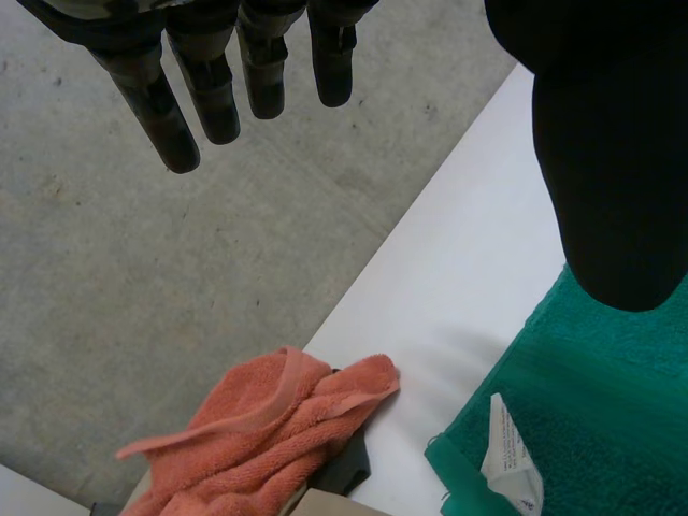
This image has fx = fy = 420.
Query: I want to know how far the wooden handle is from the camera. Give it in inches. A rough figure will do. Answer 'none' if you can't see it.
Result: none
